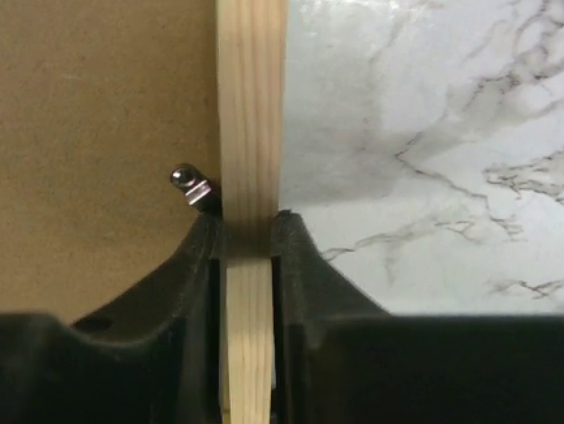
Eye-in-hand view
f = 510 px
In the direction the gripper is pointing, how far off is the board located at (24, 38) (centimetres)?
1.5 centimetres
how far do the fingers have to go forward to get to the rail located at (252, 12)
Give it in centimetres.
1.9 centimetres
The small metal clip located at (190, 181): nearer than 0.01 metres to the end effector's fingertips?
no
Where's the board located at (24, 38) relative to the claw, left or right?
left
